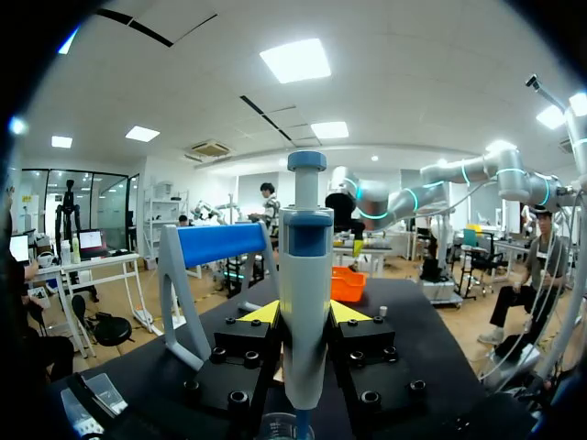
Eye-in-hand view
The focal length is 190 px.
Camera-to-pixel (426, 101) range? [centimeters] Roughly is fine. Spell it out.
One hundred seventy-nine centimetres.
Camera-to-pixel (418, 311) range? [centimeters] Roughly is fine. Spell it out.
Fifty-one centimetres.
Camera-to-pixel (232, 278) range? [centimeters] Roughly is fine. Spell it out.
Two hundred sixty-eight centimetres.
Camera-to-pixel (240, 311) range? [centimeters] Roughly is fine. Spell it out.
Fifty-four centimetres.
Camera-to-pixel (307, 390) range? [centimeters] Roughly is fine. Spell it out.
Nine centimetres.
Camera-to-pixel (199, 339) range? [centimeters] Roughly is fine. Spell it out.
Twenty-four centimetres.
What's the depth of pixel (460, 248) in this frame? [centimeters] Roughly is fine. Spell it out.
One hundred eighty-seven centimetres.
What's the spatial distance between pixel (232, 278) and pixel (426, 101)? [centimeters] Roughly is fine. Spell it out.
Three hundred seventy-three centimetres.
